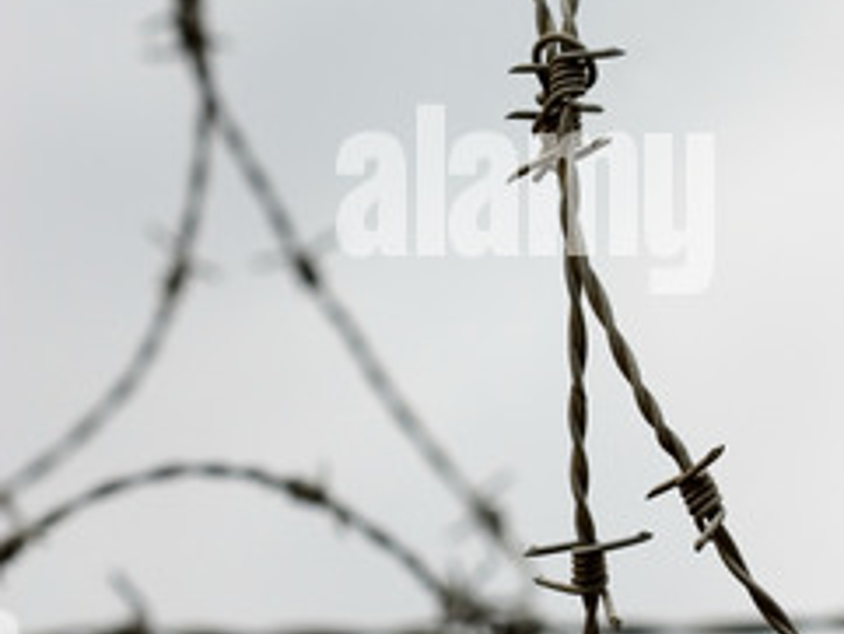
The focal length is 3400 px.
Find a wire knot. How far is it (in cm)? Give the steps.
Pixel: (562, 99)
Opposite edges: (541, 176), (572, 36)
Size in pixels = sqrt((572 - 541)**2 + (176 - 36)**2) = 143 px
Real size ~ 4.0 cm
Distance = focal length * real size / size in pixels = 3400 * 4.0 / 143 = 95.1 cm
